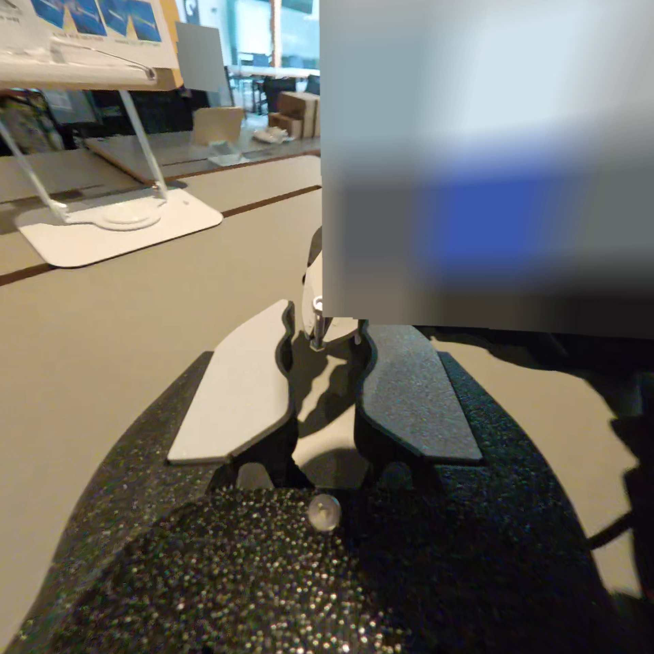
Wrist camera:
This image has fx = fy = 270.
Need depth of the spot at pixel (406, 471) from the camera. Use m. Return JSON.
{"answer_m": 0.061}
How much farther from the viewer is the spot at pixel (112, 26) than the spot at pixel (214, 336)? Use m. Return JSON.
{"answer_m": 0.047}
I'd like the distance from the camera to the spot at pixel (141, 210). Use m. Return JSON.
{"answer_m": 0.410}
In this picture, how far from the camera is the spot at pixel (217, 309)? Use m. Return JSON.
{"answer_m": 0.306}
What depth would a depth sensor at the camera report for the spot at pixel (347, 348)? Use m. Return JSON.
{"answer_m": 0.291}
What's the spatial distance between the spot at pixel (406, 471) and the spot at pixel (214, 336)? Use m. Return JSON.
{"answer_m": 0.257}
How far is the spot at pixel (238, 248) away from the spot at pixel (141, 210)? Use m. Return JSON.
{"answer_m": 0.163}
